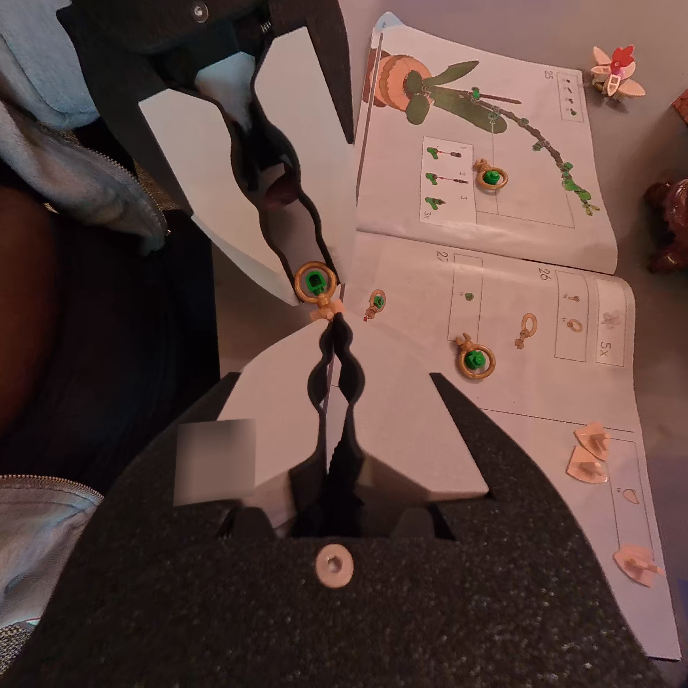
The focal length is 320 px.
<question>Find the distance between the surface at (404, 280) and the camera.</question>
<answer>Roughly 19.0cm</answer>
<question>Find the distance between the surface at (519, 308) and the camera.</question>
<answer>Roughly 19.0cm</answer>
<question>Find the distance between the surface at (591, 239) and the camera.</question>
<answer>Roughly 21.3cm</answer>
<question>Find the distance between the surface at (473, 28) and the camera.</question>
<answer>Roughly 28.1cm</answer>
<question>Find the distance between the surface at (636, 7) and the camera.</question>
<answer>Roughly 31.8cm</answer>
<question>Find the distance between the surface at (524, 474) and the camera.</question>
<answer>Roughly 6.8cm</answer>
